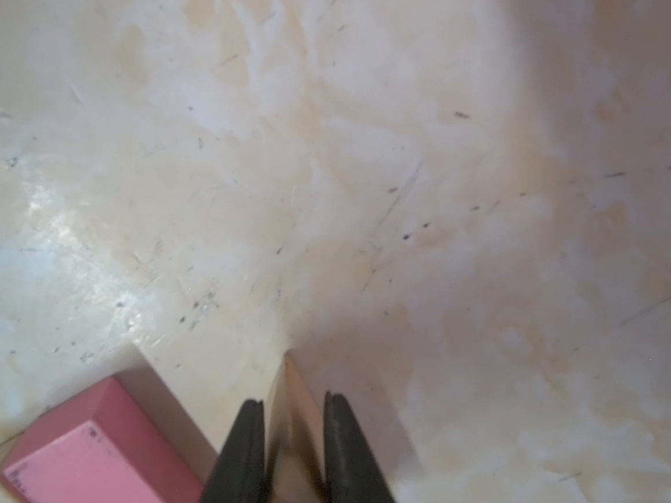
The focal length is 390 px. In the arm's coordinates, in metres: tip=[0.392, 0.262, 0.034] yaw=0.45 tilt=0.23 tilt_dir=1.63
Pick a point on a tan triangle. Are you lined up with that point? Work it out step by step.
Tan triangle: at (291, 380)
Going straight down, the gripper lands at: (288, 367)
Error right in the image ≈ 0.001 m
Error up in the image ≈ -0.003 m
Image right, in the arm's axes = (cos(yaw), sin(yaw)) = (cos(0.45), sin(0.45)) = (0.900, 0.435)
Image up, in the arm's axes = (-sin(yaw), cos(yaw)) = (-0.435, 0.900)
Move = error right · image right + error up · image up = 0.001 · (0.900, 0.435) + (-0.003) · (-0.435, 0.900) = (0.002, -0.002) m
New position = tip + move = (0.392, 0.262) + (0.002, -0.002) = (0.394, 0.260) m
Length of the move = √(0.002² + (-0.002)²) = 0.003 m
Lined up (within 0.02 m)? 0.003 < 0.02, so yes
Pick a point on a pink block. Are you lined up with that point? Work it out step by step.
Pink block: at (104, 476)
Going straight down, the gripper lands at: (288, 367)
Error right in the image ≈ -0.048 m
Error up in the image ≈ -0.019 m
Image right, in the arm's axes = (cos(yaw), sin(yaw)) = (cos(0.45), sin(0.45)) = (0.900, 0.435)
Image up, in the arm's axes = (-sin(yaw), cos(yaw)) = (-0.435, 0.900)
Move = error right · image right + error up · image up = -0.048 · (0.900, 0.435) + (-0.019) · (-0.435, 0.900) = (-0.035, -0.038) m
New position = tip + move = (0.392, 0.262) + (-0.035, -0.038) = (0.357, 0.224) m
Length of the move = √((-0.035)² + (-0.038)²) = 0.052 m
Lined up (within 0.02 m)? 0.052 ≥ 0.02, so no
